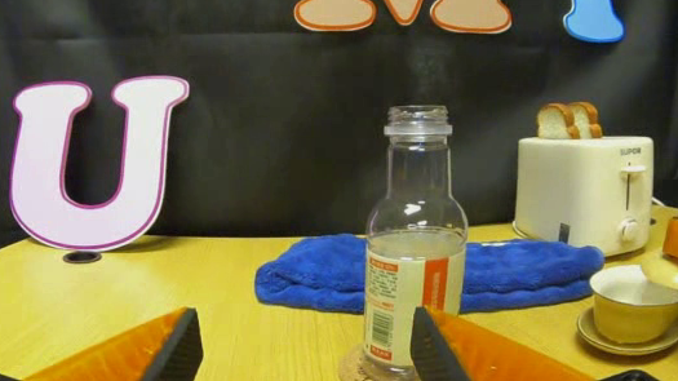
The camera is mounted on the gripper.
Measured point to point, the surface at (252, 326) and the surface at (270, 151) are 320 mm apart.
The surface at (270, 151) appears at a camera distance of 580 mm.
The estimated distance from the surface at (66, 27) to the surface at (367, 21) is 467 mm.
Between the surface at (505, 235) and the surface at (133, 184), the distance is 535 mm.
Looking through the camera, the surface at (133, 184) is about 513 mm away.
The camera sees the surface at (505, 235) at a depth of 578 mm.
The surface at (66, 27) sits 488 mm from the camera.
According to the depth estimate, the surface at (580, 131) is 465 mm from the camera.
